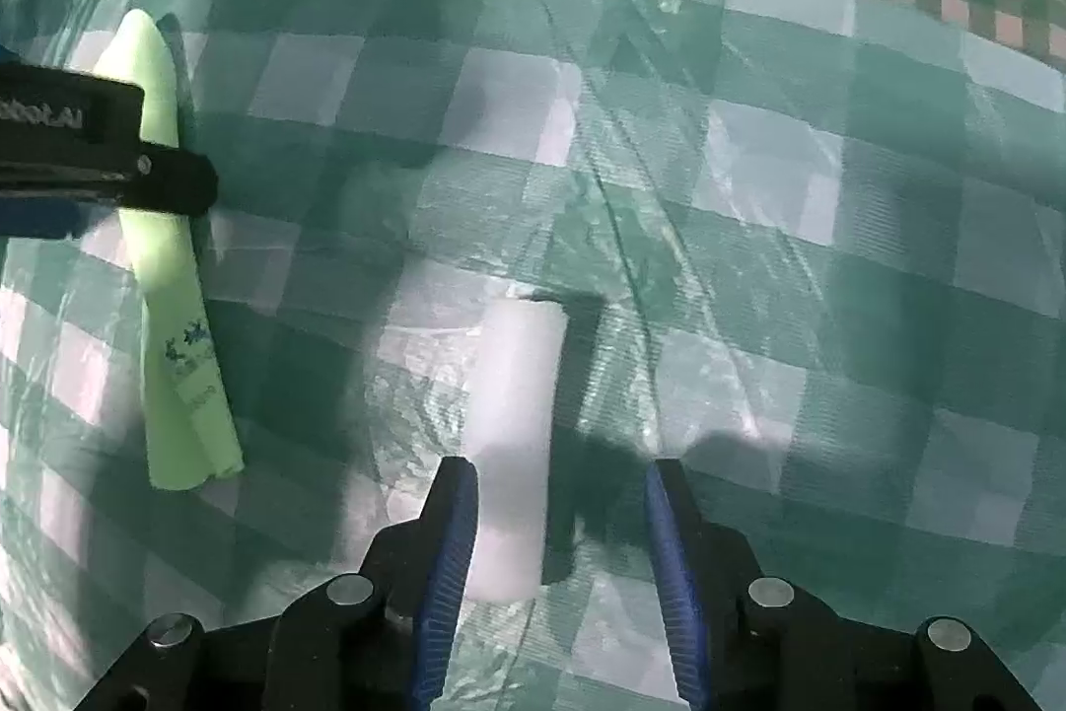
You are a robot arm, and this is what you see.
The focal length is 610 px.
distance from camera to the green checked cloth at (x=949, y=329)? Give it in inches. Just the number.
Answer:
5.0
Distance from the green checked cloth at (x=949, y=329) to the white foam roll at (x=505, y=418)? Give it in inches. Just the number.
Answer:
4.3
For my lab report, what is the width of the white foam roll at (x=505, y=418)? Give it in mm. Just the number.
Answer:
21
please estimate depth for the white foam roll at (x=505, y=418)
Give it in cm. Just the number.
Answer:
13.8
